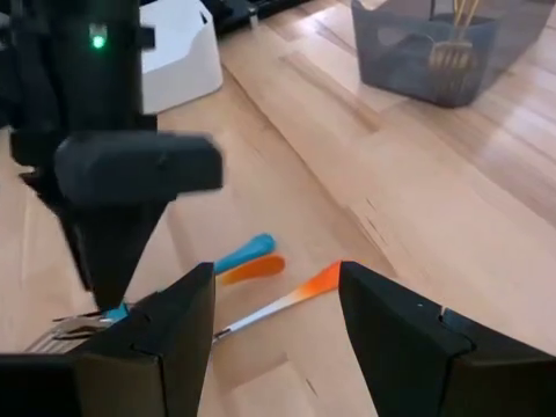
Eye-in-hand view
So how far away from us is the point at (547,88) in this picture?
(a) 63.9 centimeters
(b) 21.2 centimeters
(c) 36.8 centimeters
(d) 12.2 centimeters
(c) 36.8 centimeters
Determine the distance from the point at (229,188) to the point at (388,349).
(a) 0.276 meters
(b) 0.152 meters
(a) 0.276 meters
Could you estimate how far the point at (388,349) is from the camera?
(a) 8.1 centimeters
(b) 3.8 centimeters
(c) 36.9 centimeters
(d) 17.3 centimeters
(a) 8.1 centimeters
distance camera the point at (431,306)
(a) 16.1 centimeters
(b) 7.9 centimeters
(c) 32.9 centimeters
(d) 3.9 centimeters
(b) 7.9 centimeters
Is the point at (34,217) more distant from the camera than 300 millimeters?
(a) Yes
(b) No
(a) Yes
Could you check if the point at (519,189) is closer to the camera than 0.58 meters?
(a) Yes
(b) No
(a) Yes
